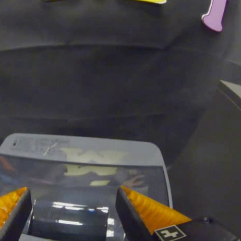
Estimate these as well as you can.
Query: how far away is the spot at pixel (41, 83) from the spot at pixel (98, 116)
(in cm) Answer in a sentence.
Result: A straight line from the spot at pixel (98, 116) to the spot at pixel (41, 83) would be 25.5 centimeters long.
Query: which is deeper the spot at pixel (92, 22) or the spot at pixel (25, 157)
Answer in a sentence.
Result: Comparing how far the spot at pixel (92, 22) and the spot at pixel (25, 157) are from the camera, the farther is the spot at pixel (92, 22).
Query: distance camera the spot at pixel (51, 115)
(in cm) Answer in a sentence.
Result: The range from the camera to the spot at pixel (51, 115) is 59.3 centimeters.
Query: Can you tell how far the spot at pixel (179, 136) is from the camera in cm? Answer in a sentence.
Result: The distance between the lens and the spot at pixel (179, 136) is 83.0 centimeters.
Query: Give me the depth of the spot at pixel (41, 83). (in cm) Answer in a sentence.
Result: The depth of the spot at pixel (41, 83) is 49.1 centimeters.
